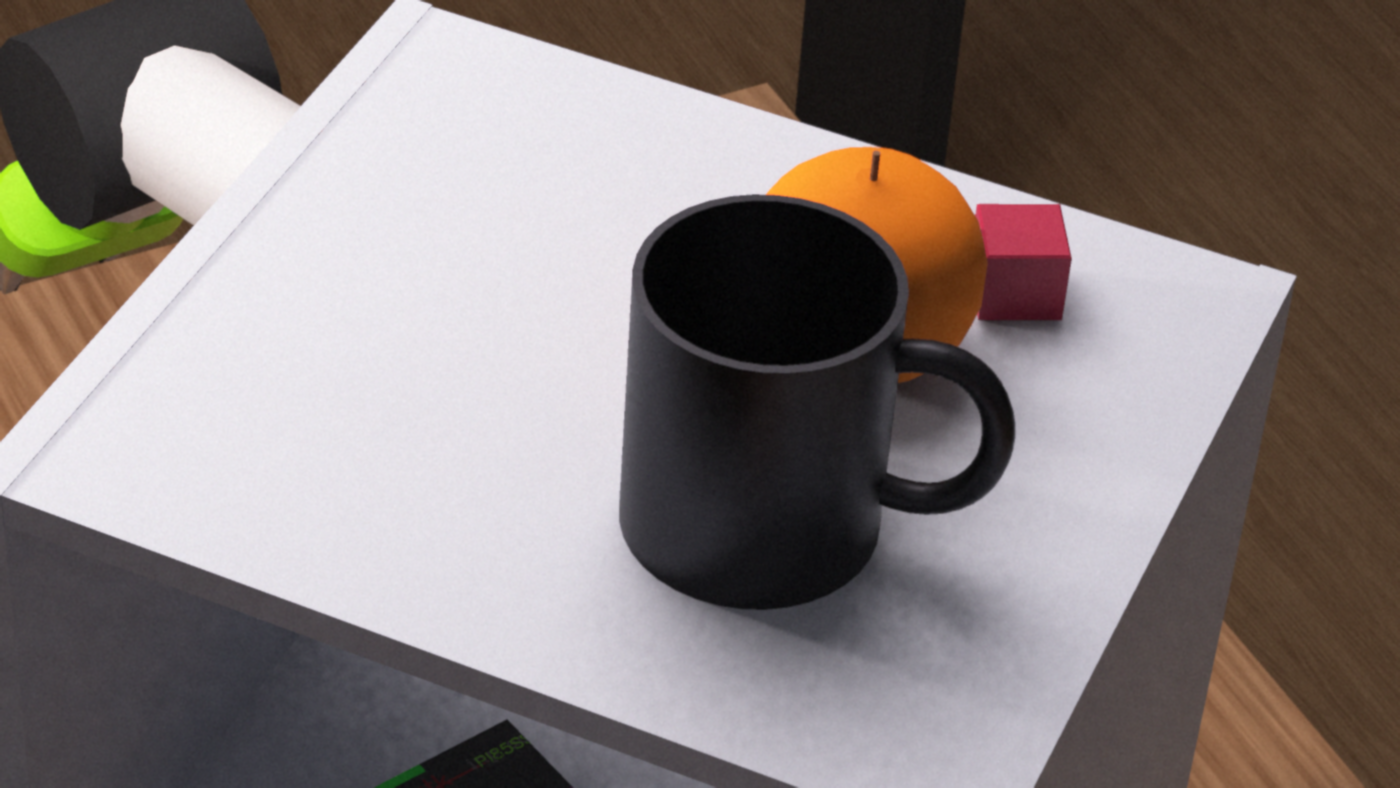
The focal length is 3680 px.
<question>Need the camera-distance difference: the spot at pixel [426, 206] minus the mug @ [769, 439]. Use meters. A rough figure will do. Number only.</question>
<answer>0.18</answer>
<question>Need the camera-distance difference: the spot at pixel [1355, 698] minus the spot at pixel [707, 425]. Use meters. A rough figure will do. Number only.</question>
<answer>2.17</answer>
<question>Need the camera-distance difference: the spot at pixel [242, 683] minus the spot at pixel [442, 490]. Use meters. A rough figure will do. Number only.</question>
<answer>0.22</answer>
